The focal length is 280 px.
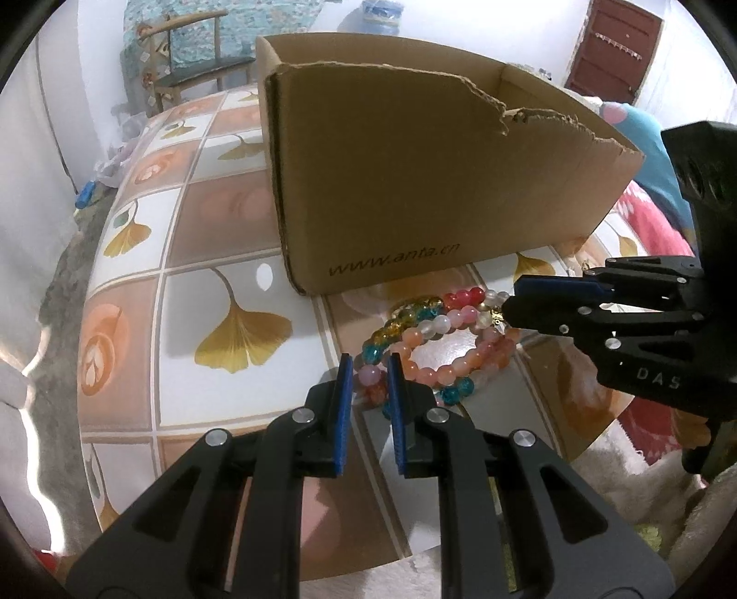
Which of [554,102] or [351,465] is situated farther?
[554,102]

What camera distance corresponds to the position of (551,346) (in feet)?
0.489

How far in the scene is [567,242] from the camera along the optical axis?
21.4cm

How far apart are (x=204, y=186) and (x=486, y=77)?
36.4 cm

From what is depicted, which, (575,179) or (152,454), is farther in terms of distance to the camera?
(575,179)

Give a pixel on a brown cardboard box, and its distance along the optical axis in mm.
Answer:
(415, 175), 98 mm

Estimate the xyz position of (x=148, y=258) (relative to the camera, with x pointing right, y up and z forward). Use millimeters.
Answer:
(-149, 23, 145)

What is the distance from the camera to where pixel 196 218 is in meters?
0.170

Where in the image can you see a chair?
(194, 60)

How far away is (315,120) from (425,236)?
8.0 centimetres

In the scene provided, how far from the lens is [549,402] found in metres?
0.127

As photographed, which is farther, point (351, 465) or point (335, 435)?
point (351, 465)

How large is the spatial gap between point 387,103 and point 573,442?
185 millimetres

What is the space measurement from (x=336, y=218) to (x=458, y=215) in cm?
6.0

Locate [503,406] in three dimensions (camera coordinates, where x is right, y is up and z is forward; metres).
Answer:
(0.067, -0.057, 0.125)

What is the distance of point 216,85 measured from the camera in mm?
1101

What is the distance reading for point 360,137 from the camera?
0.253ft

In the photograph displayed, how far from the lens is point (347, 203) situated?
100 millimetres

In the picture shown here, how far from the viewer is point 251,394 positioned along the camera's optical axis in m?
0.114
